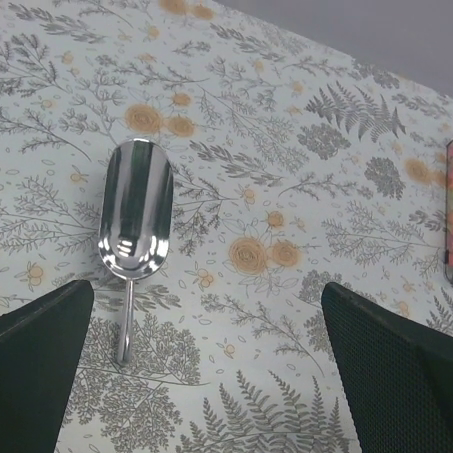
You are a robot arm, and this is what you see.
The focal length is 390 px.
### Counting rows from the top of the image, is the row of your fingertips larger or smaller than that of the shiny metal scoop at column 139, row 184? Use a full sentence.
The row number is larger for the fingertips.

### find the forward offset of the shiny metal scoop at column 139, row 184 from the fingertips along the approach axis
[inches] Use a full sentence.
The approach depth from the fingertips to the shiny metal scoop at column 139, row 184 is about 6.0 inches.

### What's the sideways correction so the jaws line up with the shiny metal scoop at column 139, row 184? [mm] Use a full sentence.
Seen from the wrist camera, the shiny metal scoop at column 139, row 184 is offset from the fingertips by 54 millimeters to the left.

